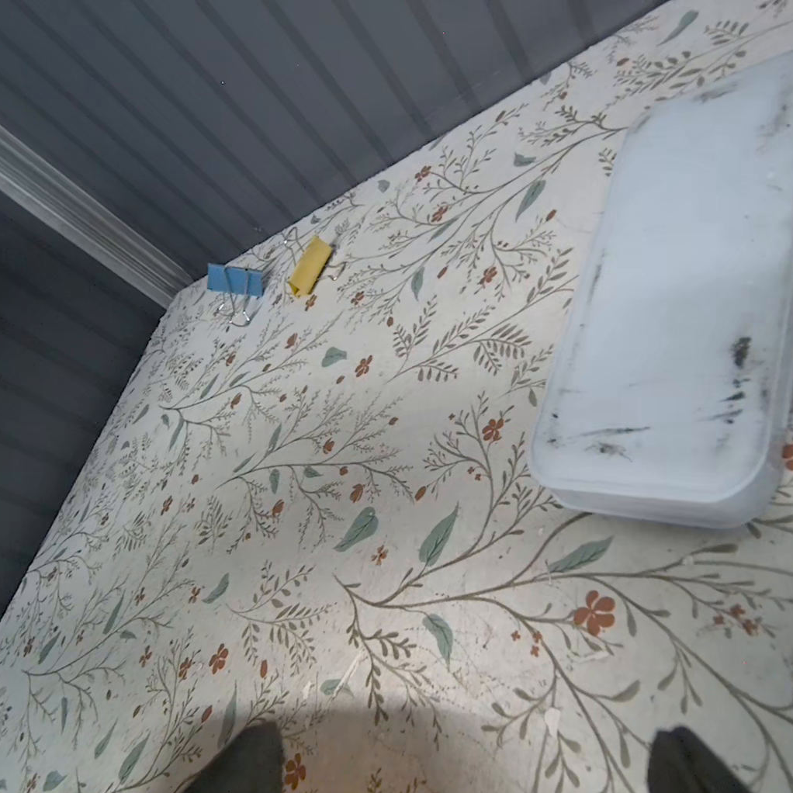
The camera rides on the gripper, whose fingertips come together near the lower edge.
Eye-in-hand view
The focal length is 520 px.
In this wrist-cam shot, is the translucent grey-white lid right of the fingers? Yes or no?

yes

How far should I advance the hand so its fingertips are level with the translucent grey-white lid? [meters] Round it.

0.14

